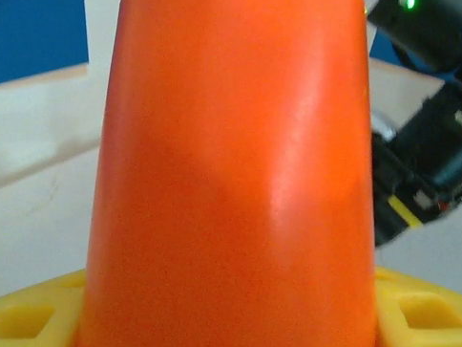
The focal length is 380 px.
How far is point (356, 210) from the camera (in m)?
0.06
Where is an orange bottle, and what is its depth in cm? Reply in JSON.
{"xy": [230, 261], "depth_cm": 5.2}
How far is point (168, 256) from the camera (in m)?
0.05
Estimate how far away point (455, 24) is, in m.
0.21
